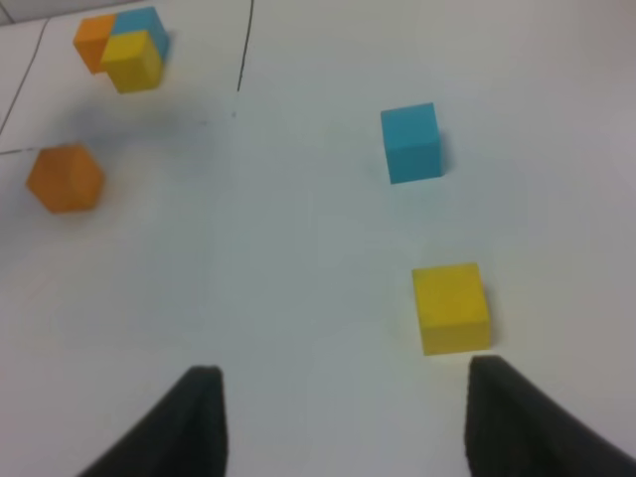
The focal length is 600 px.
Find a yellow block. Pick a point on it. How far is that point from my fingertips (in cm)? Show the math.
Where the fingertips would meet: at (339, 396), depth ≈ 12.0 cm
Yellow block: at (449, 309), depth ≈ 35.4 cm
Forward = object depth − fingertip depth = 35.4 − 12.0 = 23.4 cm
Right of the fingertips ≈ 7.4 cm
Down from the fingertips ≈ 0.9 cm
Distance = √(forward² + right² + down²) = √(23.4² + 7.4² + 0.9²) = 24.6 cm
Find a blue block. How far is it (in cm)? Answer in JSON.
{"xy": [412, 142], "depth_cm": 43.1}
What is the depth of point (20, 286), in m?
0.474
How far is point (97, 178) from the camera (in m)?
0.518
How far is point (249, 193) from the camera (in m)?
0.484
